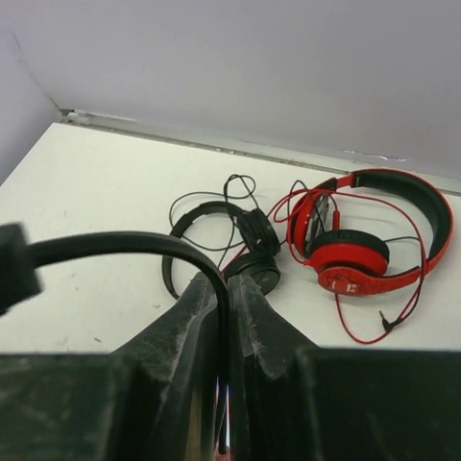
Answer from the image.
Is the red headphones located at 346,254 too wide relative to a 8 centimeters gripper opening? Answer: Yep
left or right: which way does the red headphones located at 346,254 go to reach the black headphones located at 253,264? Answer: left
